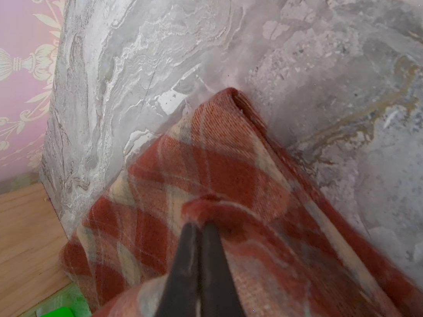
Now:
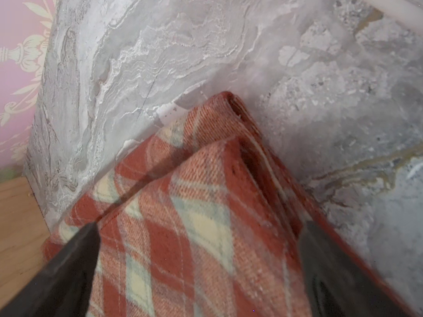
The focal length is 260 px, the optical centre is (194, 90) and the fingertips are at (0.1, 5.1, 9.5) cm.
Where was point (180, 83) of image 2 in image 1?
[178, 70]
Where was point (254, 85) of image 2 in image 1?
[242, 61]
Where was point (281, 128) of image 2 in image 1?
[269, 98]
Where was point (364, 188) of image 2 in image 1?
[347, 143]
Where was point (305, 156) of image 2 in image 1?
[292, 121]
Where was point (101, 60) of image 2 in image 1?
[106, 60]
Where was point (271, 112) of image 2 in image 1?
[259, 84]
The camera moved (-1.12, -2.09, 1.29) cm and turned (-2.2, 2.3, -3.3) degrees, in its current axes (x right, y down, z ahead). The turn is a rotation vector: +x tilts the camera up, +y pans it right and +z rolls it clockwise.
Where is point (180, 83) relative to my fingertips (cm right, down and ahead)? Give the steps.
In image 1: (178, 70)
Lens distortion: small
Without the rotation = (178, 70) rotated by (2.2, -2.3, 3.3) degrees = (169, 59)
Disparity in y = 59 − 83 = -24 px
Pixels from centre = 59 − 90 = -31 px
Depth = (focal length × move down − pixels from centre × move ahead) / disparity = (260 × (-2.09) − (-31) × 1.29) / (-24) = (-543.4 − (-39.99)) / (-24) = -503.41 / (-24) = 21.0 cm
Right of the camera = (x − centre x) × depth / focal length = (180 − 194) × 21.0 / 260 = -1.1 cm
Down from the camera = (y − centre y) × depth / focal length = (83 − 90) × 21.0 / 260 = -0.6 cm
Offset = (right, down, depth) − fingertips = (-1.1, -0.6, 21.0) − (0.1, 5.1, 9.5) = (-1.2, -5.7, 11.5) cm
If I closed now, would that point be between the fingertips? no
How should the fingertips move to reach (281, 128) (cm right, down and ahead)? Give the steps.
In image 1: (269, 98)
Lens distortion: small
Without the rotation = (269, 98) rotated by (2.2, -2.3, 3.3) degrees = (257, 92)
Disparity in y = 92 − 128 = -36 px
Pixels from centre = 92 − 90 = 2 px
Depth = (focal length × move down − pixels from centre × move ahead) / disparity = (260 × (-2.09) − 2 × 1.29) / (-36) = (-543.4 − 2.58) / (-36) = -545.98 / (-36) = 15.2 cm
Right of the camera = (x − centre x) × depth / focal length = (281 − 194) × 15.2 / 260 = 5.1 cm
Down from the camera = (y − centre y) × depth / focal length = (128 − 90) × 15.2 / 260 = 2.2 cm
Offset = (right, down, depth) − fingertips = (5.1, 2.2, 15.2) − (0.1, 5.1, 9.5) = (5.0, -2.9, 5.7) cm
If I closed now, would that point be between the fingertips? no
